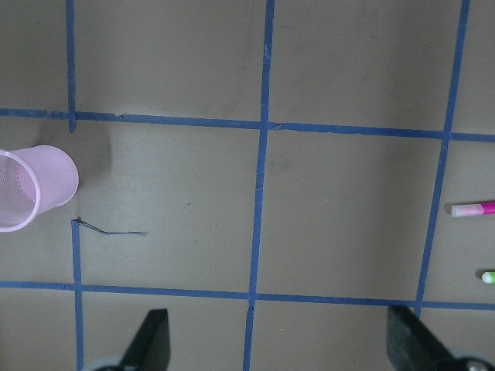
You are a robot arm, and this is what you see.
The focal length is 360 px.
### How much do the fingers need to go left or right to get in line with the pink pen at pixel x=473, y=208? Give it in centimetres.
28.6cm to the right or so.

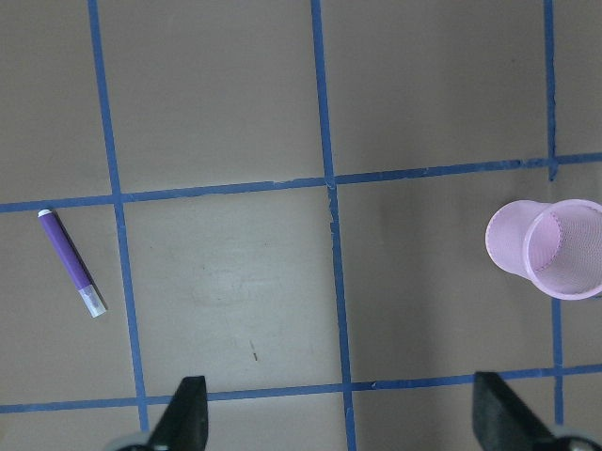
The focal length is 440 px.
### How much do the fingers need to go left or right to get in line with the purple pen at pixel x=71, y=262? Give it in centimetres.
27.9cm to the left or so.

